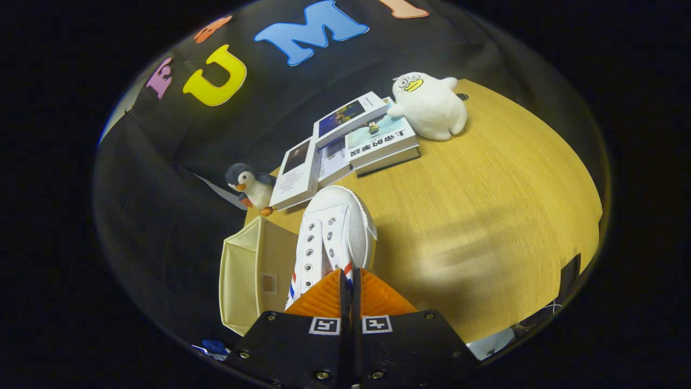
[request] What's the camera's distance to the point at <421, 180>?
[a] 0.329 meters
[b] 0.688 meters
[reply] a
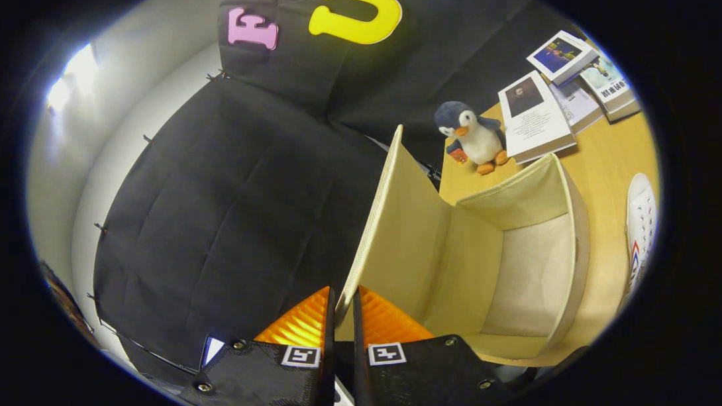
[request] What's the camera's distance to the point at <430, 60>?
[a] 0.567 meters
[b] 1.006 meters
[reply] a
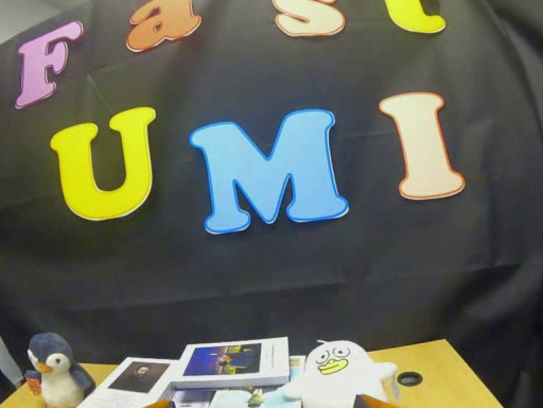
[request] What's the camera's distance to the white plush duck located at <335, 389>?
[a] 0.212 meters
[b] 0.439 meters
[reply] b
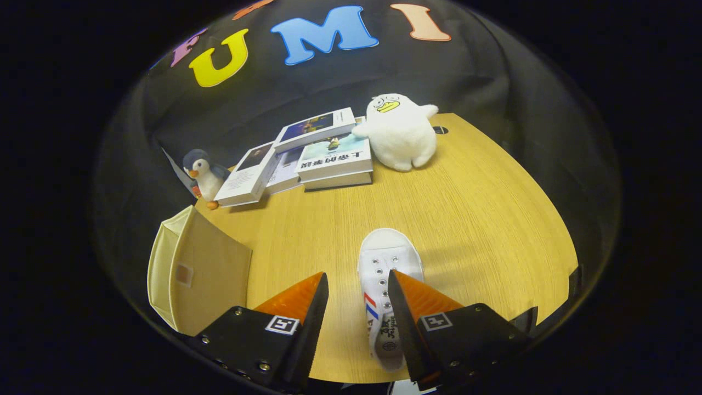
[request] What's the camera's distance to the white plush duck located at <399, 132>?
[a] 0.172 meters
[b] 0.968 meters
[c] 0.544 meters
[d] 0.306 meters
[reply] d
